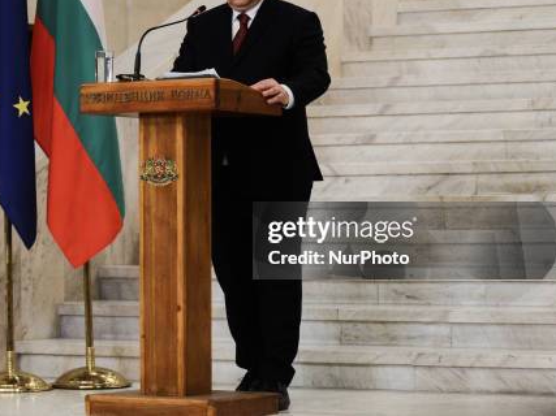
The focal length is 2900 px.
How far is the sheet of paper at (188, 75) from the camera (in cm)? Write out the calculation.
Edges: (157, 77), (219, 75)
Real span across the line of sight ≈ 20.0 cm
Span in the image = sqrt((219 - 157)^2 + (77 - 75)^2) = 62 px
Distance from the camera = focal length * real span / span in the image = 2900 * 20.0 / 62 = 935.5 cm
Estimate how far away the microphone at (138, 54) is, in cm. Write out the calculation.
Edges: (201, 5), (132, 81)
Real span across the line of sight ≈ 33.7 cm
Span in the image = sqrt((201 - 132)^2 + (81 - 5)^2) = 103 px
Distance from the camera = focal length * real span / span in the image = 2900 * 33.7 / 103 = 948.8 cm
